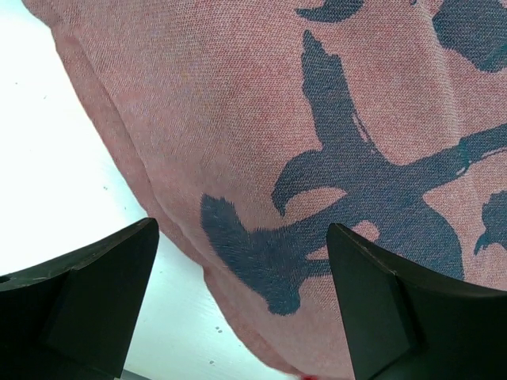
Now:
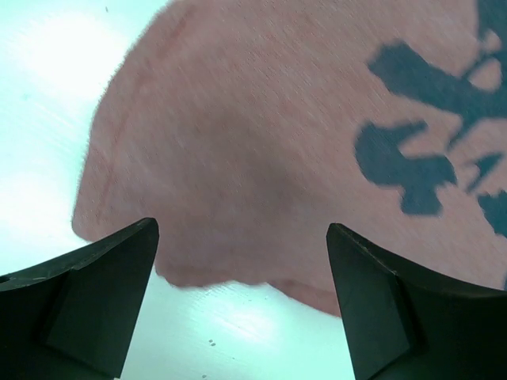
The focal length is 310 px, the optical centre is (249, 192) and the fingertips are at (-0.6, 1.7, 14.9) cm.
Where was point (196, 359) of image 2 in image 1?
[202, 346]
